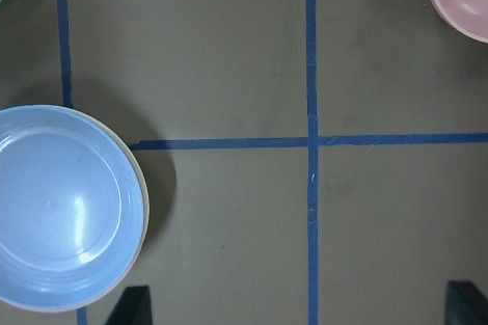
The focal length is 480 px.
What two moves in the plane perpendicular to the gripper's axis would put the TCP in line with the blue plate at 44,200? You'd move 235 millimetres left and 55 millimetres down.
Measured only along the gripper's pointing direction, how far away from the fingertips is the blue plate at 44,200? Around 331 millimetres to go.
